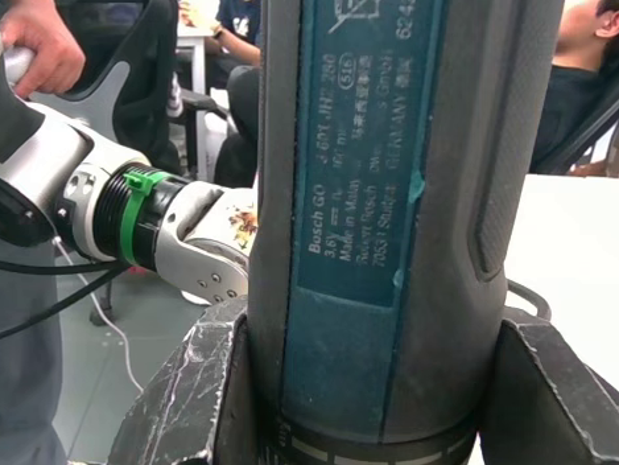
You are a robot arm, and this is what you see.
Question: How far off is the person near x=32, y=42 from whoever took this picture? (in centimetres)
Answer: 54.1 cm

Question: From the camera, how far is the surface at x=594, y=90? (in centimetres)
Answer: 98.0 cm

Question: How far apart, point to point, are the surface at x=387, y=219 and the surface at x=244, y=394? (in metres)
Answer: 0.033 m

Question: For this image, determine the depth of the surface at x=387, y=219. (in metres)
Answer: 0.060 m

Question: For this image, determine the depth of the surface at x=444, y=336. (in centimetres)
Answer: 6.5 cm

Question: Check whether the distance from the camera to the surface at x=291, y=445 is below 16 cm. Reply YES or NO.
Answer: YES

